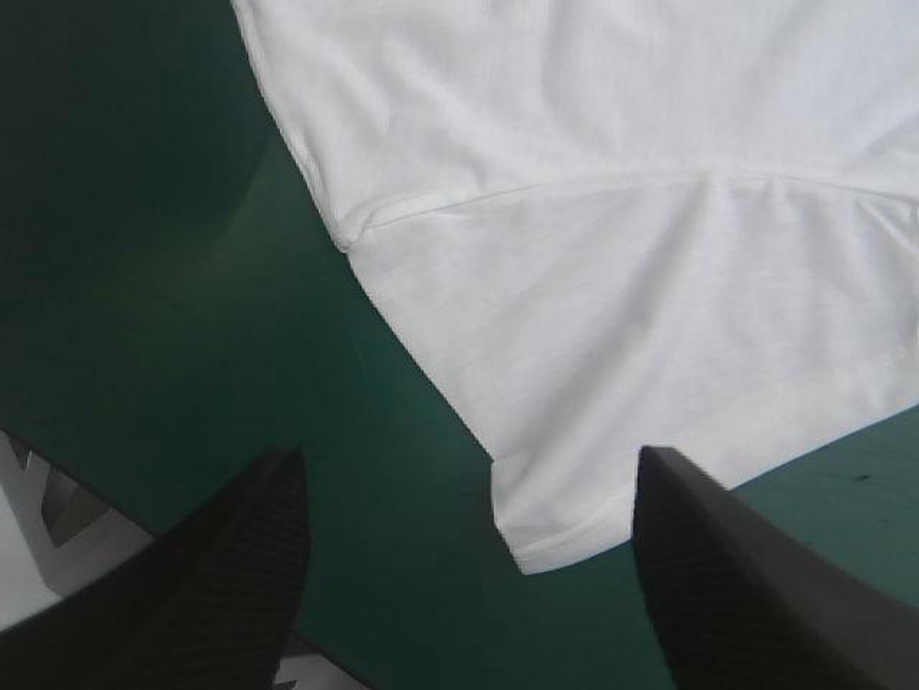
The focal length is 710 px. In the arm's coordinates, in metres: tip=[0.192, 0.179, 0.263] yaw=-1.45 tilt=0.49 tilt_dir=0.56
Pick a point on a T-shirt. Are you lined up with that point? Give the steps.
T-shirt: pixel (626, 219)
Going straight down, the gripper lands at: (553, 426)
Offset right in the picture ≈ 0.029 m
Offset up in the picture ≈ 0.086 m
Picture right, in the arm's axes = (cos(yaw), sin(yaw)) = (cos(-1.45), sin(-1.45)) = (0.121, -0.993)
Picture up, in the arm's axes = (-sin(yaw), cos(yaw)) = (0.993, 0.121)
Move = offset right × picture right + offset up × picture up = 0.029 × (0.121, -0.993) + 0.086 × (0.993, 0.121) = (0.089, -0.018) m
New position = tip + move = (0.192, 0.179) + (0.089, -0.018) = (0.281, 0.161) m
Distance to move = √(0.089² + (-0.018)²) = 0.091 m
Lined up (within 0.02 m)? 0.091 ≥ 0.02, so no
